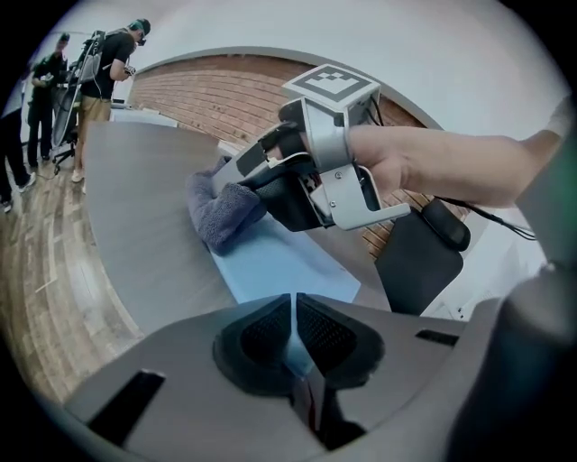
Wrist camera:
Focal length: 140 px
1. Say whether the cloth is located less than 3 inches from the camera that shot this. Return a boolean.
False
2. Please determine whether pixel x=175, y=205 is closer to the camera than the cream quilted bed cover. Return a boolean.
I can't see the cream quilted bed cover here.
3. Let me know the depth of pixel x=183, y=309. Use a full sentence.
The depth at pixel x=183, y=309 is 3 inches.
